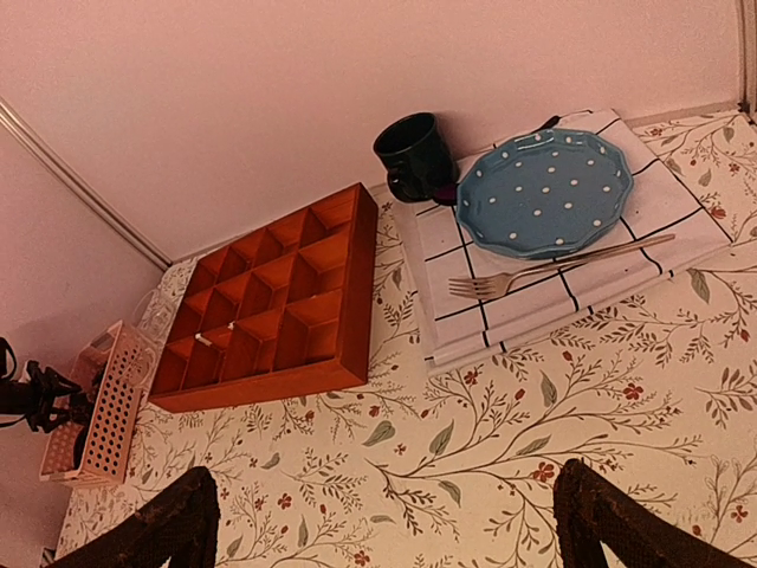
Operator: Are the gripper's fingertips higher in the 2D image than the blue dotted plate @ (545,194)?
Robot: No.
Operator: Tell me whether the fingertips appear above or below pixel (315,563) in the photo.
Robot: Above.
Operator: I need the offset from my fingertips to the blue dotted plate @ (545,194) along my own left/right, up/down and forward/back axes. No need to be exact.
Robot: 0.18 metres to the right; 0.00 metres up; 0.34 metres forward.
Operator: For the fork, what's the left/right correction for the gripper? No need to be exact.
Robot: 0.11 metres to the right.
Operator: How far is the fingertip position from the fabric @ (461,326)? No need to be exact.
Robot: Approximately 0.29 metres.
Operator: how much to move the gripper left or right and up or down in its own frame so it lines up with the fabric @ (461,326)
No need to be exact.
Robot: 0.08 metres to the right; 0.11 metres down.
